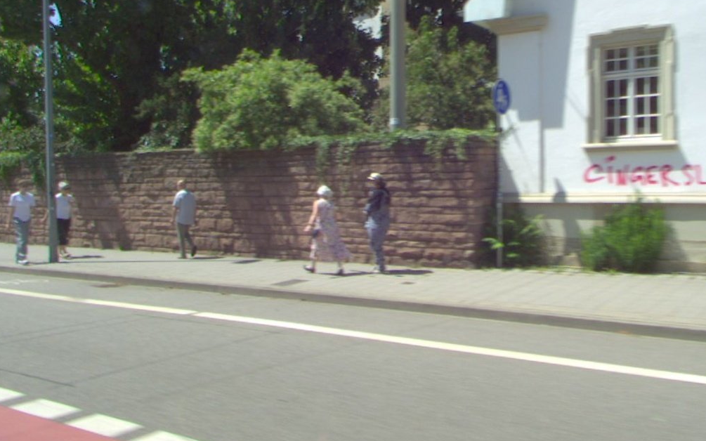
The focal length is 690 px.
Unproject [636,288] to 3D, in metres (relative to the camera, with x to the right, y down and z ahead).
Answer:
(4.10, 0.95, 9.62)

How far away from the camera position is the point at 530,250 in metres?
12.1

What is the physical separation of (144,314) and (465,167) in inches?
227

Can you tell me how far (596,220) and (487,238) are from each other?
1.95 m

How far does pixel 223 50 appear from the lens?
18293 millimetres

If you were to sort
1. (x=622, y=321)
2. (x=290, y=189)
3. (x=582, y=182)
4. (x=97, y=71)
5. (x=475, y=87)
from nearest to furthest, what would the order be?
(x=622, y=321) → (x=582, y=182) → (x=290, y=189) → (x=475, y=87) → (x=97, y=71)

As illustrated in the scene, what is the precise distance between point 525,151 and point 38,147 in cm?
1814

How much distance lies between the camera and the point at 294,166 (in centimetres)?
1446

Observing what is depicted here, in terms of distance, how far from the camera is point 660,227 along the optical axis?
10.7 metres

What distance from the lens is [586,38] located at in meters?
11.5

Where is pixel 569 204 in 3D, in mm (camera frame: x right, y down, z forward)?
(3760, -257, 11648)

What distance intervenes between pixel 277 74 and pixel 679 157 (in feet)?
28.2

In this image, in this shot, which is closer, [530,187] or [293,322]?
[293,322]

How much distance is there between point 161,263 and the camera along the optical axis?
14.7 metres

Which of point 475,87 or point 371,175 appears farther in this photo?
point 475,87

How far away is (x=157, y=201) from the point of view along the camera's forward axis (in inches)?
678

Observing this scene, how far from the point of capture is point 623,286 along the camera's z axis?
9851 mm

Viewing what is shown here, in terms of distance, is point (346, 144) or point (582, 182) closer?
point (582, 182)

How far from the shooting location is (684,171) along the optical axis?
1060 cm

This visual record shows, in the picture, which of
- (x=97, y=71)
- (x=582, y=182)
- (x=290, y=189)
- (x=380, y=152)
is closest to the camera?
(x=582, y=182)

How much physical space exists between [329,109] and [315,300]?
6.13 m

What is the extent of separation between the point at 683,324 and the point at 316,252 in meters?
6.44

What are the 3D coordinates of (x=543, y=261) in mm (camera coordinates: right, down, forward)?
(3372, 699, 11941)
